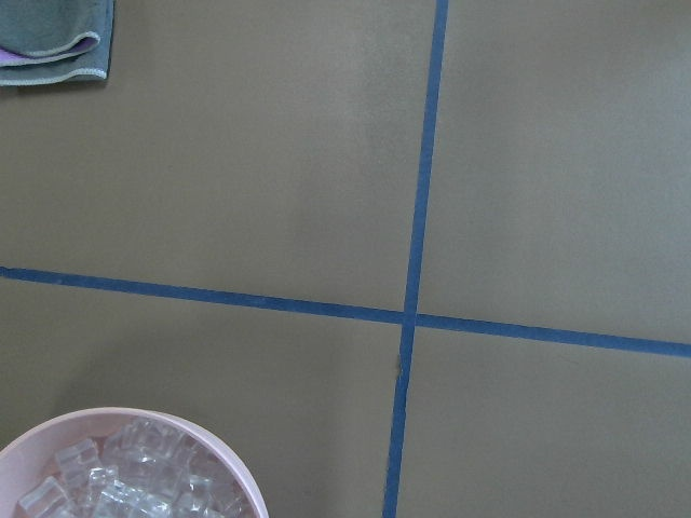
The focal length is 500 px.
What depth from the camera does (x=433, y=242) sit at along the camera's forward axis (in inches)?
15.86

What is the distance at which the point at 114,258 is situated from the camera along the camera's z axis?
0.41 metres

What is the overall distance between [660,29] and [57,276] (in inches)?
21.49

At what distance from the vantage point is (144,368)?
40.0cm

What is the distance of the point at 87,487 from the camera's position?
0.34 meters

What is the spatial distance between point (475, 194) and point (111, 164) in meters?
0.31

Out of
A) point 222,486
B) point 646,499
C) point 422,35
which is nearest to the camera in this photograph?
point 222,486

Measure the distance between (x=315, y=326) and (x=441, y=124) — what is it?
0.644ft

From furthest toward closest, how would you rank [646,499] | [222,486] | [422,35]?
[422,35]
[646,499]
[222,486]

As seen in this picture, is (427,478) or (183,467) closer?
(183,467)

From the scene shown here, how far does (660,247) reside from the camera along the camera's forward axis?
393 mm

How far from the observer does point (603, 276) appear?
39.2cm

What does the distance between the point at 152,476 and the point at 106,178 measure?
0.802 feet

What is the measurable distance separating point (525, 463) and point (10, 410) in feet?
1.34

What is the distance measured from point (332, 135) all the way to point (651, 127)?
0.859ft

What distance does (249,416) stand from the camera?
39.1 cm

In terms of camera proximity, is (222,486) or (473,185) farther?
(473,185)

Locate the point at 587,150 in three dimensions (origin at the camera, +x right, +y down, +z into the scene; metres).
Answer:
(0.197, -0.087, 0.407)

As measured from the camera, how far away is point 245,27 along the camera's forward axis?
43.8 centimetres

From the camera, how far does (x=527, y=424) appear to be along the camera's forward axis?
38.0cm

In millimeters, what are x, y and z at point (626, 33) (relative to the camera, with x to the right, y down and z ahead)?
(236, -189, 419)

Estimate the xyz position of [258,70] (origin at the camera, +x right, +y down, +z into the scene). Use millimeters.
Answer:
(-76, -162, 432)

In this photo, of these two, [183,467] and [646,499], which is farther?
[646,499]
